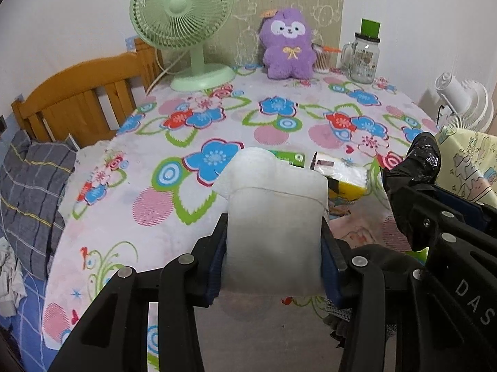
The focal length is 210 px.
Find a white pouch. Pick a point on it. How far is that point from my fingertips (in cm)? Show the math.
Where the fingertips would meet: pixel (270, 220), depth ~ 13.1 cm
White pouch: pixel (274, 221), depth ~ 10.2 cm
Forward = object depth - fingertip depth = 10.2 - 13.1 = -2.9 cm
Right of the fingertips ~ 0.2 cm
Down from the fingertips ~ -0.7 cm
Straight-line distance = sqrt(forward**2 + right**2 + down**2) = sqrt((-2.9)**2 + 0.2**2 + (-0.7)**2) = 3.0 cm
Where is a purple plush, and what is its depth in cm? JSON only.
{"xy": [288, 45], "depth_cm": 46.7}
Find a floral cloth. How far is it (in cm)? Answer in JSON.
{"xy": [234, 117], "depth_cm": 36.3}
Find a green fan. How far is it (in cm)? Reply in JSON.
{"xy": [183, 11], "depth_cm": 29.4}
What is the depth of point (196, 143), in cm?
30.8
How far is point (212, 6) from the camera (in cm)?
31.4
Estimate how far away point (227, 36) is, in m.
0.537
